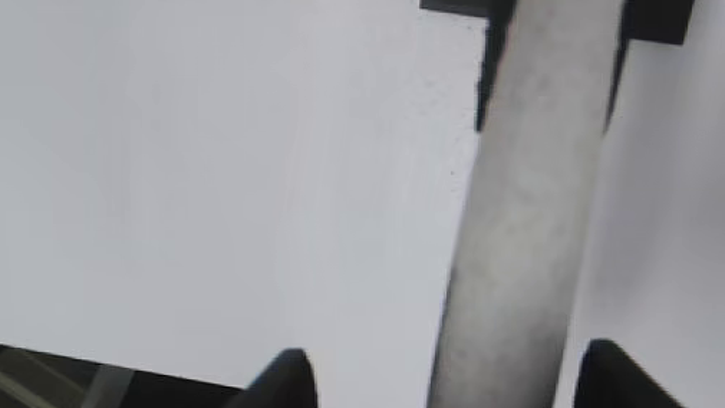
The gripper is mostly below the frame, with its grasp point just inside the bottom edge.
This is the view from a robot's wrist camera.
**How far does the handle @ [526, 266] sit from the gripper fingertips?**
roughly 43 millimeters

